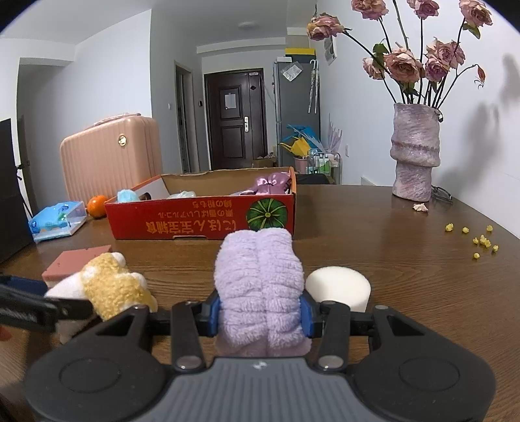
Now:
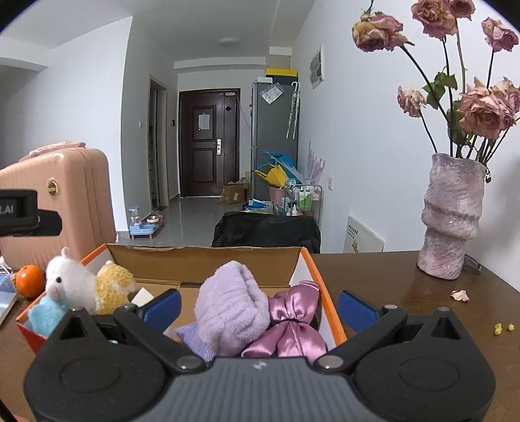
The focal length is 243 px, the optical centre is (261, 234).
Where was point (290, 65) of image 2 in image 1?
[308, 44]
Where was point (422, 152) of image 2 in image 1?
hidden
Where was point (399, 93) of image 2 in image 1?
[364, 63]
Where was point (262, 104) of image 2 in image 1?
[284, 82]
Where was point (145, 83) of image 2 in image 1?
[170, 68]
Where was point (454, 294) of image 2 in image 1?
[414, 205]
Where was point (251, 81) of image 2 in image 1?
[272, 61]
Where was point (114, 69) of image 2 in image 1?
[140, 58]
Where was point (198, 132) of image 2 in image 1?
[225, 111]
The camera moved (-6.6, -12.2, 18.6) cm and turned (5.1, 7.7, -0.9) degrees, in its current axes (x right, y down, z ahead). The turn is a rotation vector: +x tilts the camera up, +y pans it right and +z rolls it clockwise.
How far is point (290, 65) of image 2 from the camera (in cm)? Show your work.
In image 1: (308, 44)
Lens distortion: too large to triangulate
Depth by eye ≈ 288.3 cm
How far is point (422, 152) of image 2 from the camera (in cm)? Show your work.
In image 1: hidden, so can't triangulate
Depth by eye ≈ 70.1 cm
